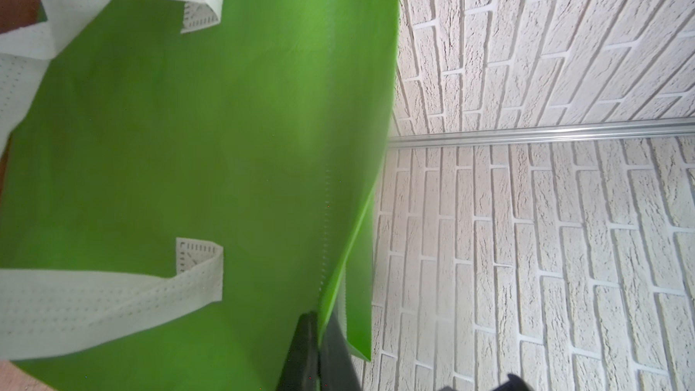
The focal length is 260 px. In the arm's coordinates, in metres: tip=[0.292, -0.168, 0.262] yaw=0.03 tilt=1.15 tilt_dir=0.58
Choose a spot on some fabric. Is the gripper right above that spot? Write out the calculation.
Fabric: pixel (215, 135)
Spot straight below the gripper: (291, 313)
Error right in the picture ≈ -0.009 m
Error up in the picture ≈ 0.066 m
Picture right, in the arm's axes = (cos(yaw), sin(yaw)) = (cos(0.03), sin(0.03)) = (1.000, 0.030)
Picture up, in the arm's axes = (-sin(yaw), cos(yaw)) = (-0.030, 1.000)
Move = error right × picture right + error up × picture up = -0.009 × (1.000, 0.030) + 0.066 × (-0.030, 1.000) = (-0.011, 0.066) m
Goal = tip + move = (0.292, -0.168) + (-0.011, 0.066) = (0.281, -0.102) m
Distance to move = √((-0.011)² + 0.066²) = 0.067 m
Lined up (within 0.02 m)? 0.067 ≥ 0.02, so no
